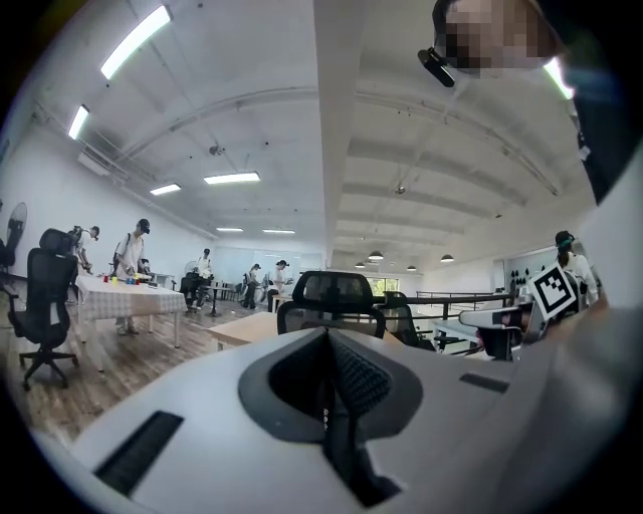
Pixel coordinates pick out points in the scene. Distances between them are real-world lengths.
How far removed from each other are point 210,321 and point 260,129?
406.0 centimetres

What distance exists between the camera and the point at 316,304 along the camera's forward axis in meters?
0.681

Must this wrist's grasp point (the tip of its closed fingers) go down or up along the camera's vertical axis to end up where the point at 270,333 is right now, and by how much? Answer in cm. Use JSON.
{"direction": "down", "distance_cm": 46.3}

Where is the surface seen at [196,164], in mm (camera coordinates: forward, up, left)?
(2849, 2338, 3278)

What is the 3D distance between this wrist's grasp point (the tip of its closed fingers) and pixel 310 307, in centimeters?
60.9

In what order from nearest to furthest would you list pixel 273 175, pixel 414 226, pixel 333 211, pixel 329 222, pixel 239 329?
1. pixel 239 329
2. pixel 333 211
3. pixel 329 222
4. pixel 273 175
5. pixel 414 226

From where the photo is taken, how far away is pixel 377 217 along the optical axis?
5.359 metres

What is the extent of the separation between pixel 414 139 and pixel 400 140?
0.854 ft

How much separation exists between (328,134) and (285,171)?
2905 mm

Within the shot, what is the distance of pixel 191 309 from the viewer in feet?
9.844

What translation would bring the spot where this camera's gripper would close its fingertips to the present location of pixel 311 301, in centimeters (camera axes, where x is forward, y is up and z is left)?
(57.1, -16.1, 6.7)

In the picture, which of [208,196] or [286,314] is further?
[208,196]

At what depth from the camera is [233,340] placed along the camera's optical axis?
72.3 centimetres

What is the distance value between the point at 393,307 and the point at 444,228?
578.9 cm

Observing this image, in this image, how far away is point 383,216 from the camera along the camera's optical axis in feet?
17.503

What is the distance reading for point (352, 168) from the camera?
3253 mm

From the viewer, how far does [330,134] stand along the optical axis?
3.079ft

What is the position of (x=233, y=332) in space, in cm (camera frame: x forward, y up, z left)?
(78.8, -47.4, 55.5)

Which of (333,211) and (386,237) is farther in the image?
(386,237)

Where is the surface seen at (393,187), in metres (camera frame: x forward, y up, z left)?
(3.719, 1.849, -1.857)

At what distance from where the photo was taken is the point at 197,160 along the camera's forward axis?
272.9 centimetres

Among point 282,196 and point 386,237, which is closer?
point 282,196

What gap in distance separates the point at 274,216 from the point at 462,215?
7184 mm

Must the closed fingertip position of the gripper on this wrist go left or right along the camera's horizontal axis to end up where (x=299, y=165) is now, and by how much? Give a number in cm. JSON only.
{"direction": "left", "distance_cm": 58.2}

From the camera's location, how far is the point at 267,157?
9.630 feet

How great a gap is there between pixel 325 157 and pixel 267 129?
2060mm

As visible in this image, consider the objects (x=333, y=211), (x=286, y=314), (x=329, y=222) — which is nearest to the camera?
(x=286, y=314)
